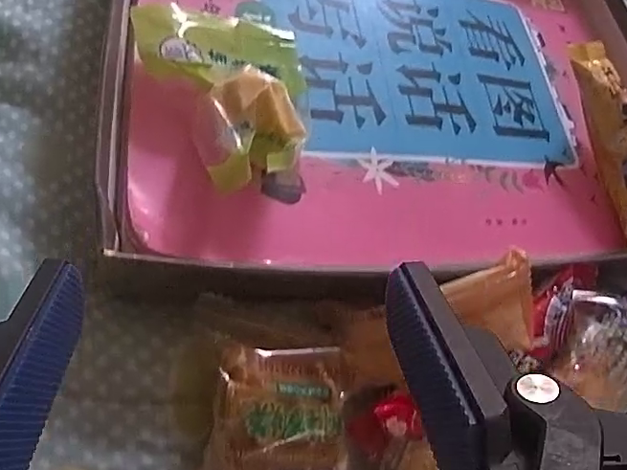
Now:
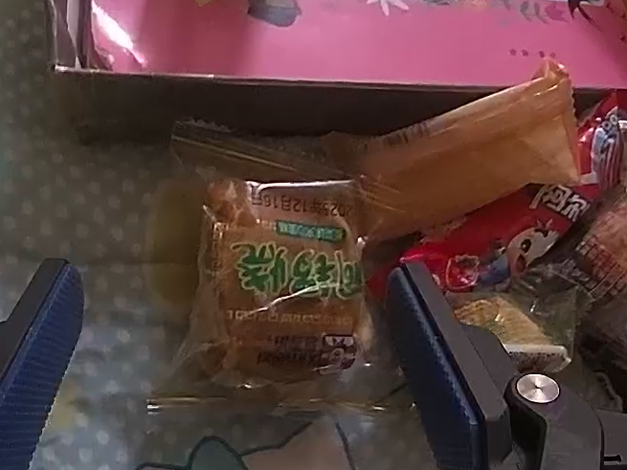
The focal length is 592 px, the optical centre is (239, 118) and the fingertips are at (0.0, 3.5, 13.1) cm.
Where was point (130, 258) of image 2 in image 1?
[155, 399]
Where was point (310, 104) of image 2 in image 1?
[310, 283]
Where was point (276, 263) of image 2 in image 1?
[275, 416]
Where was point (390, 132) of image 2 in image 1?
[372, 307]
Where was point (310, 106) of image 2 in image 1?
[309, 284]
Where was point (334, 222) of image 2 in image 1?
[323, 382]
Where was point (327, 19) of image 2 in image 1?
[328, 198]
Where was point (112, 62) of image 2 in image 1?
[147, 239]
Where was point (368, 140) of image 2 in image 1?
[354, 312]
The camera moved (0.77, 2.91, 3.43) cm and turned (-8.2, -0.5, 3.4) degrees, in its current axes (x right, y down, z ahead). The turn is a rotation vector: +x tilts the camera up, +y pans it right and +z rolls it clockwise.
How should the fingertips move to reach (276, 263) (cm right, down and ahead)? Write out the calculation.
Match in image 1: (275, 416)
Lens distortion: too large to triangulate
Estimated depth ≈ 13.2 cm
Right of the camera = (x - centre x) × depth / focal length = (276 - 239) × 13.2 / 592 = 0.8 cm
Down from the camera = (y - centre y) × depth / focal length = (263 - 118) × 13.2 / 592 = 3.2 cm
From the fingertips = (right, down, depth) - fingertips = (0.8, 3.2, 13.2) - (0.0, 3.5, 13.1) = (0.8, -0.3, 0.1) cm
Between the fingers? yes
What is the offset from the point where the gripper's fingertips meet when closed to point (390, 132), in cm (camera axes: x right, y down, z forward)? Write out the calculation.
Match in image 1: (372, 307)
Lens distortion: too large to triangulate
Estimated depth ≈ 17.4 cm
Right of the camera = (x - centre x) × depth / focal length = (390 - 239) × 17.4 / 592 = 4.4 cm
Down from the camera = (y - centre y) × depth / focal length = (132 - 118) × 17.4 / 592 = 0.4 cm
From the fingertips = (right, down, depth) - fingertips = (4.4, 0.4, 17.4) - (0.0, 3.5, 13.1) = (4.4, -3.1, 4.3) cm
Between the fingers? no
